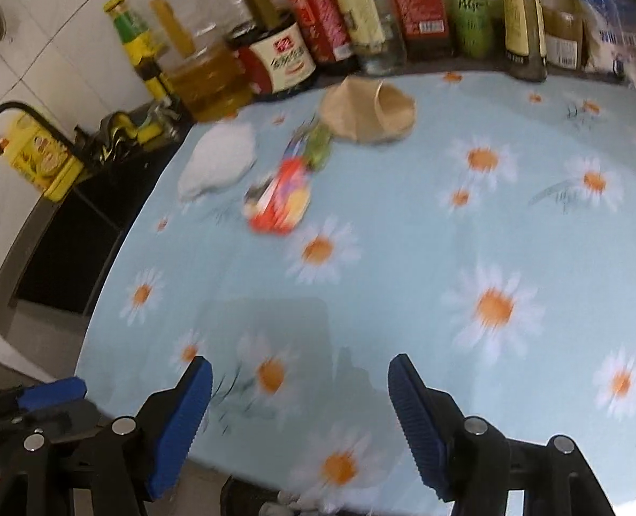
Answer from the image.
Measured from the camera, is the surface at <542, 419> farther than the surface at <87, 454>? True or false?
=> true
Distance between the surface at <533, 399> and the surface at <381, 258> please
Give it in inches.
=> 5.4 in
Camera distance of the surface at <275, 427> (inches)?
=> 7.2 in
